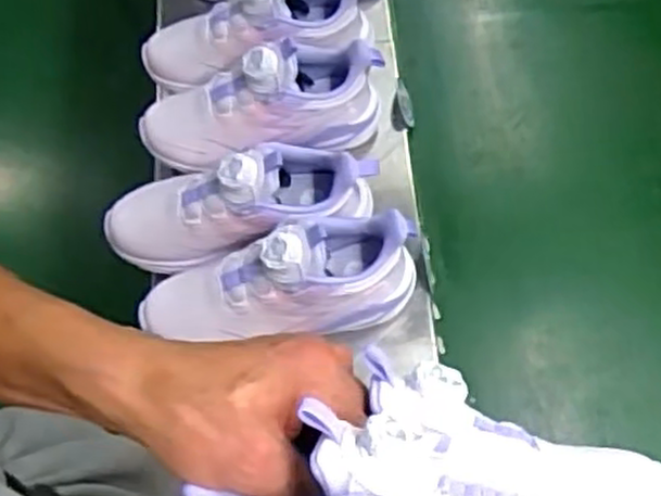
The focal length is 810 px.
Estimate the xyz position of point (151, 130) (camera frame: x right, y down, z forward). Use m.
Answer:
(-0.163, -0.109, 0.771)

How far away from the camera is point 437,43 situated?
2.904 ft

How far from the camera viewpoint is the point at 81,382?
0.365 meters

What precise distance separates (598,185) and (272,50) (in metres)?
0.344

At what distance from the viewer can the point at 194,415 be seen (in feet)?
1.158

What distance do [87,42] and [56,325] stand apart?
2.212 meters

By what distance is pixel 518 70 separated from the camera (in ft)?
2.739

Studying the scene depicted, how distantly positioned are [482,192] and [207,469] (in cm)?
51.1

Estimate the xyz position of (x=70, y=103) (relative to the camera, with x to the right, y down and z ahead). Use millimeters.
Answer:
(-751, -425, 2461)

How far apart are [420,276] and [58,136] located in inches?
80.04

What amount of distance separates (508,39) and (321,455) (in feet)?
2.086

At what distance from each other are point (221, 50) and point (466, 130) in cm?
24.9

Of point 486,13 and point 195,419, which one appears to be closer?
point 195,419

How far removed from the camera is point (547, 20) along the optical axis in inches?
33.62

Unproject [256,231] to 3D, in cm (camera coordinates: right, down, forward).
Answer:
(-5.8, -1.4, 66.8)

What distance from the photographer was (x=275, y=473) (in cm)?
35.3

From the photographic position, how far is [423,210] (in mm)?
817

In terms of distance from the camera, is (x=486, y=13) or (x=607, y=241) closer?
(x=607, y=241)

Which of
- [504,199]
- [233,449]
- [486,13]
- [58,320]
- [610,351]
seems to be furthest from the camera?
[486,13]

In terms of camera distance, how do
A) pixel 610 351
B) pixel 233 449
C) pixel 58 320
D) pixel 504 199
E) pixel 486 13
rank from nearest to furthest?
pixel 233 449, pixel 58 320, pixel 610 351, pixel 504 199, pixel 486 13

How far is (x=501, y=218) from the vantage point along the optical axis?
2.587ft

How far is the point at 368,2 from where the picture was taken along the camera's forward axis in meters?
0.867

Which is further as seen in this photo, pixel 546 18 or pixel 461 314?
pixel 546 18
